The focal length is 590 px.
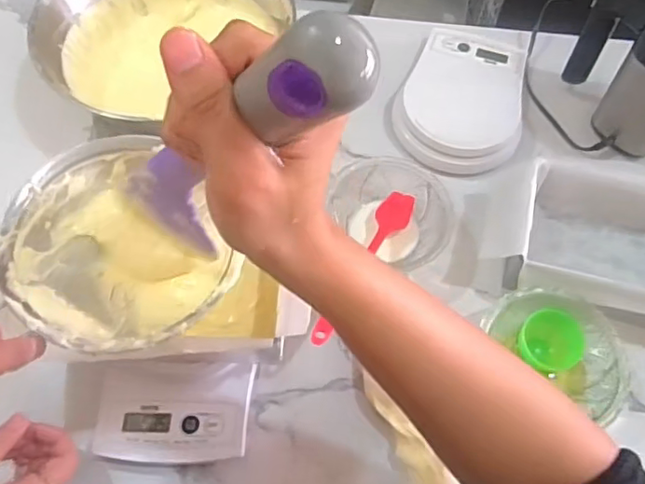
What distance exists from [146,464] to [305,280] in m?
0.32

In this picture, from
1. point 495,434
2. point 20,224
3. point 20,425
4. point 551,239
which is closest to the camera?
point 495,434

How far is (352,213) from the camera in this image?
0.59m

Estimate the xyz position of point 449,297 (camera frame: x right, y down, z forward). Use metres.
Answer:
(0.123, 0.051, 0.569)

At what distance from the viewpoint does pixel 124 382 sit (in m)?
0.51

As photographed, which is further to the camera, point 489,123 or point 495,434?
point 489,123

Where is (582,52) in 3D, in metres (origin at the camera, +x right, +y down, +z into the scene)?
(0.288, -0.210, 0.631)

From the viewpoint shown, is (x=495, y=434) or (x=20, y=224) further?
(x=20, y=224)

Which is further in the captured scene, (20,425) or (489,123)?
(489,123)

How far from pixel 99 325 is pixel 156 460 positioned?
0.530 feet

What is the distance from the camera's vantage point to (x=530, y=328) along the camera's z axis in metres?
0.55

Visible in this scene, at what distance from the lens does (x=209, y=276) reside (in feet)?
1.34

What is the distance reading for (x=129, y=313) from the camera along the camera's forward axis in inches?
15.82

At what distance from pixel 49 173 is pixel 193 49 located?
26.5 cm

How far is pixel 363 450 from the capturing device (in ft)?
1.67

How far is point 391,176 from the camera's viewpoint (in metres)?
0.59

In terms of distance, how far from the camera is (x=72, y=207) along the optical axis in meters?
0.42

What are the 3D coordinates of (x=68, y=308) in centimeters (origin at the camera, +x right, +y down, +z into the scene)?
(-16.2, 4.1, 38.8)

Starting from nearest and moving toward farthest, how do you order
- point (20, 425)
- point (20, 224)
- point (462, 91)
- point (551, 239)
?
1. point (20, 224)
2. point (20, 425)
3. point (551, 239)
4. point (462, 91)

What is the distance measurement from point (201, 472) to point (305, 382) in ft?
0.36

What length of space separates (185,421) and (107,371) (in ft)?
0.27

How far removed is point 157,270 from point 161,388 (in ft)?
0.43

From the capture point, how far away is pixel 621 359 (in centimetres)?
48.9
